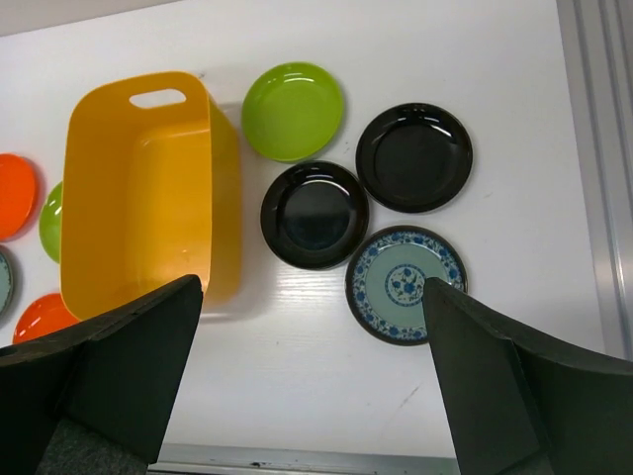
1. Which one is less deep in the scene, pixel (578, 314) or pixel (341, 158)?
pixel (578, 314)
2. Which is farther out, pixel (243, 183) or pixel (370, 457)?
pixel (243, 183)
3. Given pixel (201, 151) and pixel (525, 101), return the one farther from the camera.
pixel (201, 151)
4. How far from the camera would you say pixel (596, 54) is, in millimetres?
509 millimetres
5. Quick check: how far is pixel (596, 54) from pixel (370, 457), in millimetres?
601 millimetres
